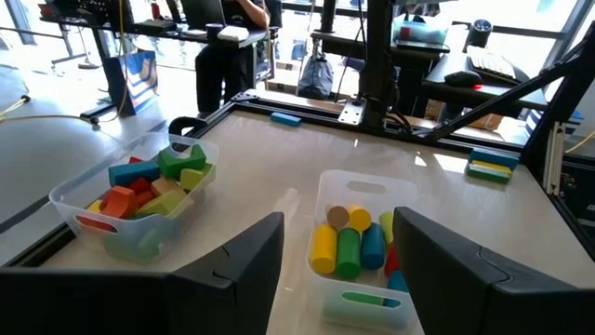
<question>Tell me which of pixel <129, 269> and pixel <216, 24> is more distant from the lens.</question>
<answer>pixel <216, 24></answer>
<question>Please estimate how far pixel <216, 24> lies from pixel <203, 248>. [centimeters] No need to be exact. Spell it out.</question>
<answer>two hundred centimetres</answer>
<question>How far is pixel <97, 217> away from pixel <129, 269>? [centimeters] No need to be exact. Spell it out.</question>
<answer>eight centimetres</answer>
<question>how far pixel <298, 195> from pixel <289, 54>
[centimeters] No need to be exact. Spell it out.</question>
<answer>three hundred twenty-one centimetres</answer>
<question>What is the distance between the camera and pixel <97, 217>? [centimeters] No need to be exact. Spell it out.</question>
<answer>thirty-four centimetres</answer>
